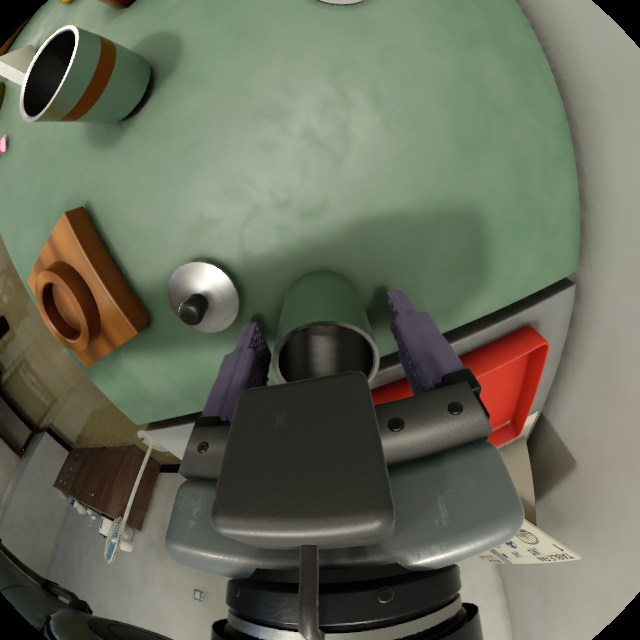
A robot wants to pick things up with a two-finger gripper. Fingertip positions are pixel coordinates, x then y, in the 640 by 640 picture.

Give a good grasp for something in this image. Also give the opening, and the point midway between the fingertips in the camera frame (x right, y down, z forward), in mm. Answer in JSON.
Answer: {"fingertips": [[57, 137], [114, 22]], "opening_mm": 78, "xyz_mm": [-138, -139, 46]}

